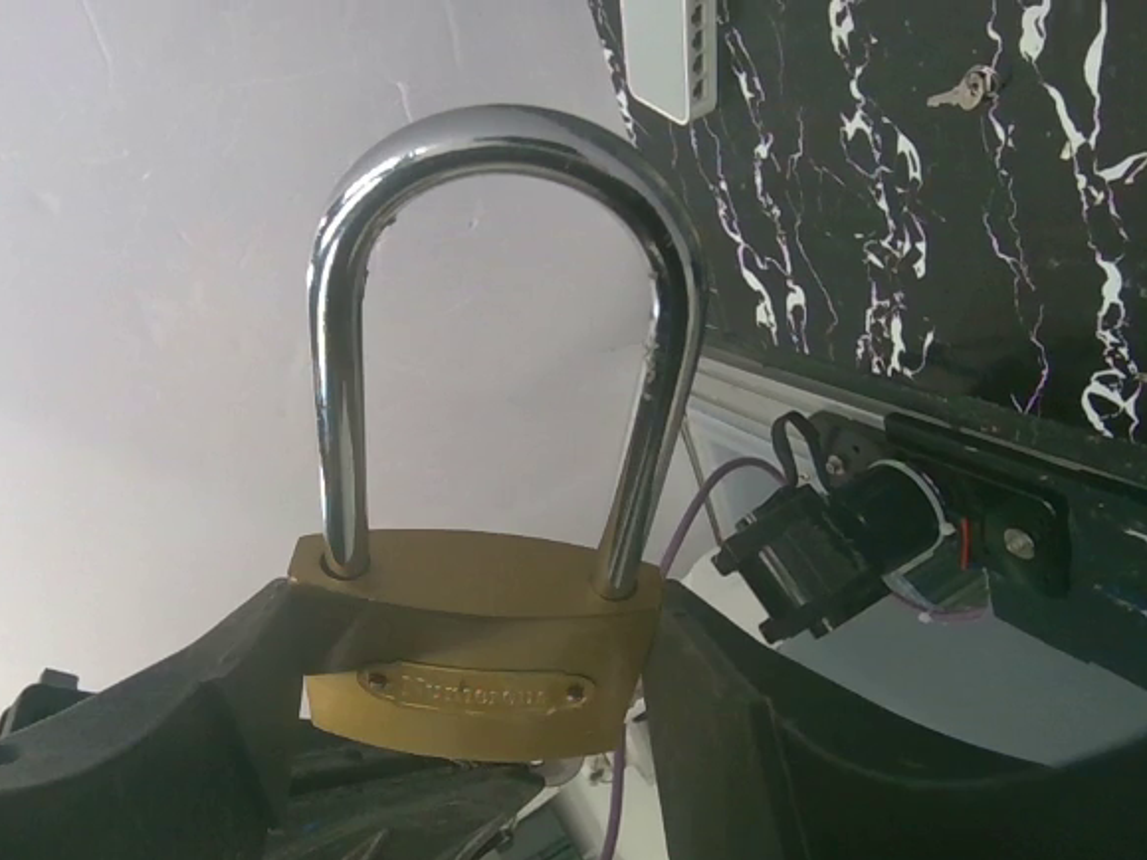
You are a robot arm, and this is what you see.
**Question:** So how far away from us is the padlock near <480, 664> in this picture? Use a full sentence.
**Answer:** Measured from the camera, the padlock near <480, 664> is 13.2 cm away.

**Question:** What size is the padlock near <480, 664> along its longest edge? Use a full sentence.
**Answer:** Measured along its longest side, the padlock near <480, 664> is about 9.9 cm.

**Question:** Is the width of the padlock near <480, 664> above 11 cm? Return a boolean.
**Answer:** False

